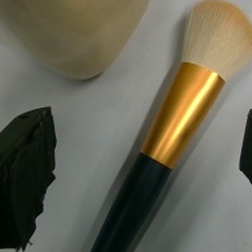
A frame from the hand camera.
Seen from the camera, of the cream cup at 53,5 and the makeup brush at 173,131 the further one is the makeup brush.
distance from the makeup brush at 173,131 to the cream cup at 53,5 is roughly 74 millimetres
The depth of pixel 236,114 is 139 millimetres.
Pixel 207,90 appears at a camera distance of 125 millimetres.
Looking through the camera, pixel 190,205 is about 137 millimetres away.
